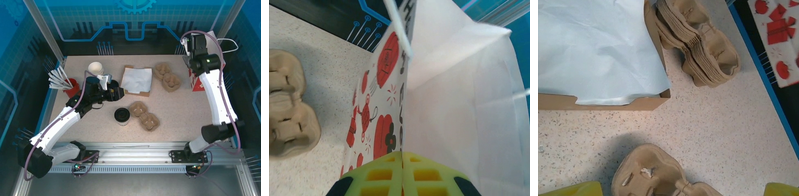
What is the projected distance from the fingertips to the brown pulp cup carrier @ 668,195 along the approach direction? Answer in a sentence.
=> It's 15.8 centimetres.
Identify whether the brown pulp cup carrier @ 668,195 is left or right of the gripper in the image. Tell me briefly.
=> Left, judging by the image.
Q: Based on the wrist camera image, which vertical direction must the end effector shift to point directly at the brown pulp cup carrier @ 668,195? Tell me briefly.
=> Down, in the image.
